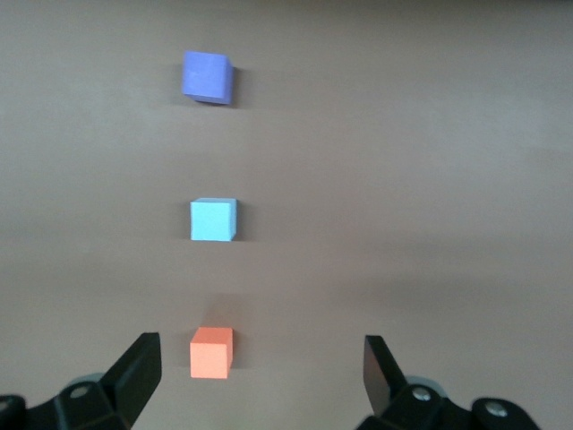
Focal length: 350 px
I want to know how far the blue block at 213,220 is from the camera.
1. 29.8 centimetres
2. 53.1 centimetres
2
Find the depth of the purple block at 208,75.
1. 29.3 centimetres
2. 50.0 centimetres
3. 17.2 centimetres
2
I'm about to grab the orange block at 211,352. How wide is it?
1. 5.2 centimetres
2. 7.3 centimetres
2
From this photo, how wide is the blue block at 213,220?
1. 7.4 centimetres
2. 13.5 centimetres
1
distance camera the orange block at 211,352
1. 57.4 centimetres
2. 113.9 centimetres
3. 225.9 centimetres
1
